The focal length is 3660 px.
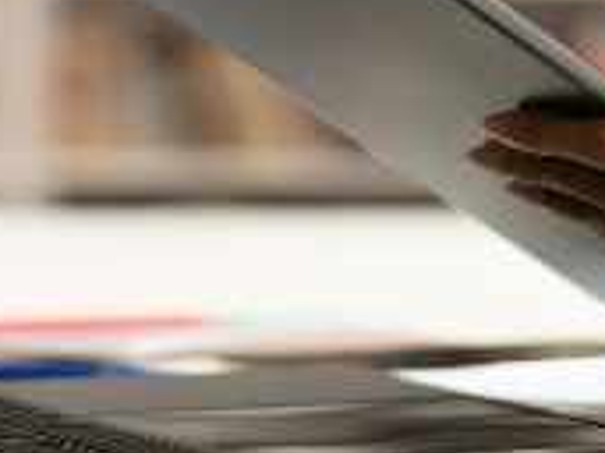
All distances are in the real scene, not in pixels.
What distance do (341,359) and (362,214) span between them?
2.27 meters

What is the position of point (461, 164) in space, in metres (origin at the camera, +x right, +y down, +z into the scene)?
(0.05, -0.02, 1.12)

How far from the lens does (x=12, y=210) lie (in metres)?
3.96

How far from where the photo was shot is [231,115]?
418 centimetres

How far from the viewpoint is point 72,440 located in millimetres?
1020

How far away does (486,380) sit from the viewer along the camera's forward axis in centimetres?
126

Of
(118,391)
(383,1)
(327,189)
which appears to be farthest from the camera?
(327,189)

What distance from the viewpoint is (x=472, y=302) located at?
185 centimetres

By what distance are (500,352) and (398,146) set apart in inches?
12.6

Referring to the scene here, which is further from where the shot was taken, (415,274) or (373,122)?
(415,274)

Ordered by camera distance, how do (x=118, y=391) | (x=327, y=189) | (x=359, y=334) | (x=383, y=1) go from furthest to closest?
(x=327, y=189) > (x=359, y=334) > (x=118, y=391) > (x=383, y=1)

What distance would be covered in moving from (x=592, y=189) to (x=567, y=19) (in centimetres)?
303

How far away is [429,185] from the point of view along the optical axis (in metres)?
1.21

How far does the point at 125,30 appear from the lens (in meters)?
4.15

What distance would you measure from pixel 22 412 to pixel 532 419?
16 cm

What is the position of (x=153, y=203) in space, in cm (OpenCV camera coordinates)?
(-17, -3, 421)

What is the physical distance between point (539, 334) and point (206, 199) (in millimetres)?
2608

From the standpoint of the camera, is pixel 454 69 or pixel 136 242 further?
pixel 136 242

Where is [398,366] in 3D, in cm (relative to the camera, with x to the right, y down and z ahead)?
(4, 5, 141)

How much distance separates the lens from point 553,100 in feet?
3.23

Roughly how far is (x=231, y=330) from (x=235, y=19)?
0.54m

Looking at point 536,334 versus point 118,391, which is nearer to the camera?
point 118,391

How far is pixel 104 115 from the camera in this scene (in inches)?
164
